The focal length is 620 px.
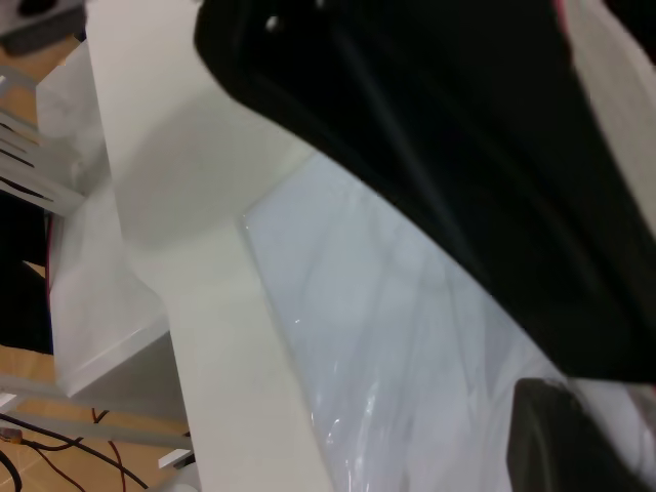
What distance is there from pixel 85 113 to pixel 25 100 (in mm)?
372

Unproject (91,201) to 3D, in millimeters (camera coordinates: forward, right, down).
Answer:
(1171, -430, -93)

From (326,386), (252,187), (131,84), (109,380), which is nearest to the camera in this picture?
(326,386)

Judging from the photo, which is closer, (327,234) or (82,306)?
(327,234)

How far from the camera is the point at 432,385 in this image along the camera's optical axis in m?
0.298

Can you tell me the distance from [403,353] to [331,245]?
0.260 feet

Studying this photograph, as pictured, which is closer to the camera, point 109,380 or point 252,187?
point 252,187

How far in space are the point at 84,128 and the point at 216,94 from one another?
92.8cm

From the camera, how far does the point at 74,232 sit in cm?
117.3

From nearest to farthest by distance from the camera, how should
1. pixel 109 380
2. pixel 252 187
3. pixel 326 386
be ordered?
pixel 326 386
pixel 252 187
pixel 109 380

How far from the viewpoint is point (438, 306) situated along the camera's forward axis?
309 mm

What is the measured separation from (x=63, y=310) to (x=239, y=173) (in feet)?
2.667

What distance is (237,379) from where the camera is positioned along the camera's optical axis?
366 mm

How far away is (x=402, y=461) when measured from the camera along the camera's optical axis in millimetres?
293

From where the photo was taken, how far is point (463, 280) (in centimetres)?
30.6

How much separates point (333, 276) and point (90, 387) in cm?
78.8

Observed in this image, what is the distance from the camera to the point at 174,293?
42.0 centimetres

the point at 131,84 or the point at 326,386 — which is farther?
the point at 131,84

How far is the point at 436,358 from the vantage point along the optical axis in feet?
0.988

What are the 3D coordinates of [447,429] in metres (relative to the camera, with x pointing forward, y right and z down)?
(0.287, 0.057, 0.082)

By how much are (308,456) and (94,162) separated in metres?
1.029

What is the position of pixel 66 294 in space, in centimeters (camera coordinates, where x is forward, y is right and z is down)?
(111.9, -45.6, 7.7)

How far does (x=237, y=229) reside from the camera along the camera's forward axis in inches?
15.94
